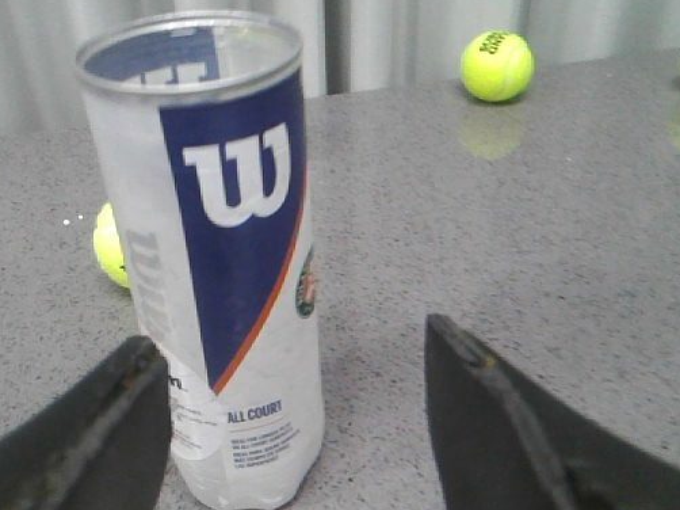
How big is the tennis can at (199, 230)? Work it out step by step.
Physical size ≈ 21.1 cm
Opposite edges: (186, 12), (217, 509)
Size in the image = √((217 − 186)² + (509 − 12)²) = 498 px
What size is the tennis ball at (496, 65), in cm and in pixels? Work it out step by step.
Physical size ≈ 6.6 cm
Opposite edges: (461, 65), (534, 65)
Size in the image = 534 − 461 = 73 px
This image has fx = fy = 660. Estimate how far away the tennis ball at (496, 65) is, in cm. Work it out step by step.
Distance = focal length × physical size ÷ size in the image = 660 × 6.6 ÷ 73 = 59.7 cm
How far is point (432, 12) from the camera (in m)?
0.706
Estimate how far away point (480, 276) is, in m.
0.437
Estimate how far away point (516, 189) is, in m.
0.523
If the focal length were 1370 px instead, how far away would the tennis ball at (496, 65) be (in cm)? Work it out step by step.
Distance = focal length × physical size ÷ size in the image = 1370 × 6.6 ÷ 73 = 123.9 cm
